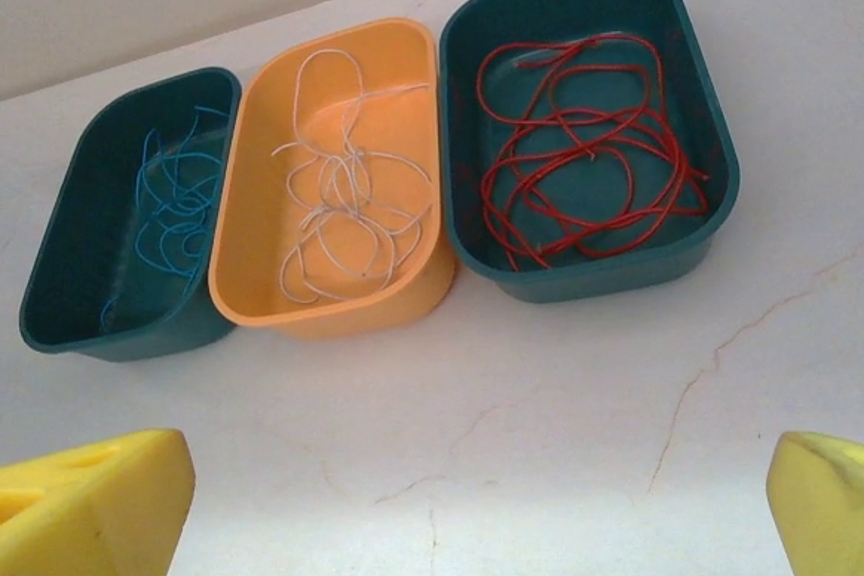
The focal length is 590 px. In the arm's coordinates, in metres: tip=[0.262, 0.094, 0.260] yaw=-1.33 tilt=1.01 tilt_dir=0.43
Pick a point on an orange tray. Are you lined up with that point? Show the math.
Orange tray: pixel (253, 299)
Going straight down, the gripper lands at: (616, 544)
Offset right in the image ≈ -0.229 m
Offset up in the image ≈ 0.154 m
Image right, in the arm's axes = (cos(yaw), sin(yaw)) = (cos(-1.33), sin(-1.33)) = (0.238, -0.971)
Image up, in the arm's axes = (-sin(yaw), cos(yaw)) = (0.971, 0.238)
Move = offset right × image right + offset up × image up = -0.229 × (0.238, -0.971) + 0.154 × (0.971, 0.238) = (0.095, 0.259) m
New position = tip + move = (0.262, 0.094) + (0.095, 0.259) = (0.357, 0.353) m
Length of the move = √(0.095² + 0.259²) = 0.276 m
Lined up (within 0.02 m)? 0.276 ≥ 0.02, so no
